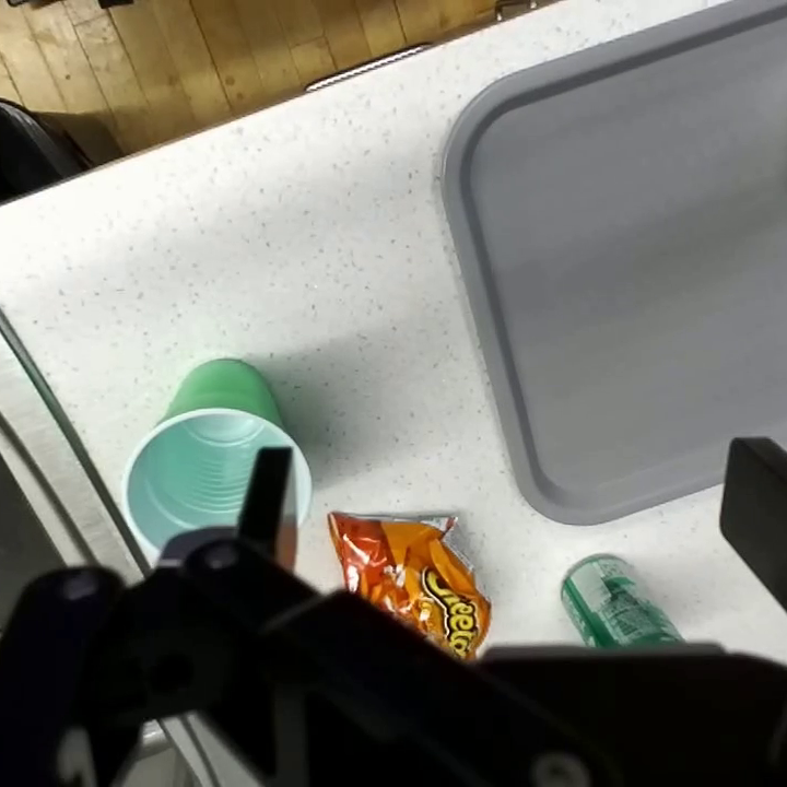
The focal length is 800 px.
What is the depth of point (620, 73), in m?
0.454
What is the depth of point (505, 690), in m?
0.078
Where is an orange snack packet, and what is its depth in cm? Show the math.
Pixel: (409, 572)
Opposite edges: (335, 512), (488, 606)
Size in pixels = sqrt((488 - 335)^2 + (606 - 512)^2) = 180 px
Real size ≈ 11.7 cm
Distance from the camera = focal length * real size / size in pixels = 800 * 11.7 / 180 = 52.0 cm
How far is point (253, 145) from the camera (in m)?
0.446
